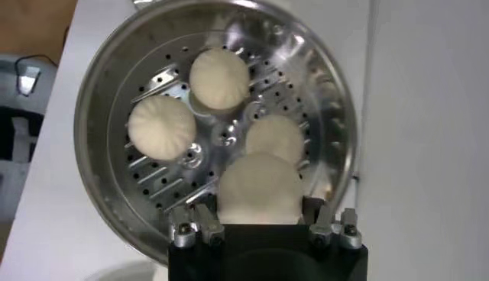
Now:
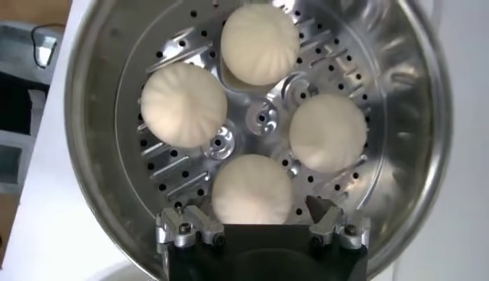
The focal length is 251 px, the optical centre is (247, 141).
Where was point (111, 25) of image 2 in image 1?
[106, 70]
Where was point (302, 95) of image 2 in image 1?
[256, 116]
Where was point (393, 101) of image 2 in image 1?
[325, 118]
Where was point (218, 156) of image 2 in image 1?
[189, 166]
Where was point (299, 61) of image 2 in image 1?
[251, 90]
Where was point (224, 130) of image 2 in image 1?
[193, 145]
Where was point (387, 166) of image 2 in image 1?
[325, 169]
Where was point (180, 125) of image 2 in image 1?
[159, 143]
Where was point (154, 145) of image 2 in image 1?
[139, 159]
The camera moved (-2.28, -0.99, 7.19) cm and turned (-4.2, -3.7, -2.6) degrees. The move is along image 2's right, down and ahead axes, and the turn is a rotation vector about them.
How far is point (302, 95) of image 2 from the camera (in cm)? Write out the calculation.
In image 1: (256, 116)
Lens distortion: small
Corrected for the turn = (256, 116) rotated by (4.2, 3.7, 2.6) degrees = (274, 98)
Shift in x = 274 - 302 = -28 px
Pixels from centre = 274 - 247 = 27 px
Depth = (focal length × move right - pixels from centre × move ahead) / shift = (251 × (-2.28) - 27 × 7.19) / (-28) = (-572.28 - 194.13) / (-28) = -766.41 / (-28) = 27.4 cm
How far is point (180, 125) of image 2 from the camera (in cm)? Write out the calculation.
In image 1: (159, 143)
Lens distortion: small
Corrected for the turn = (159, 143) rotated by (4.2, 3.7, 2.6) degrees = (177, 121)
Shift in y = 121 - 125 = -4 px, too small to triangulate
Depth ≈ 20.7 cm
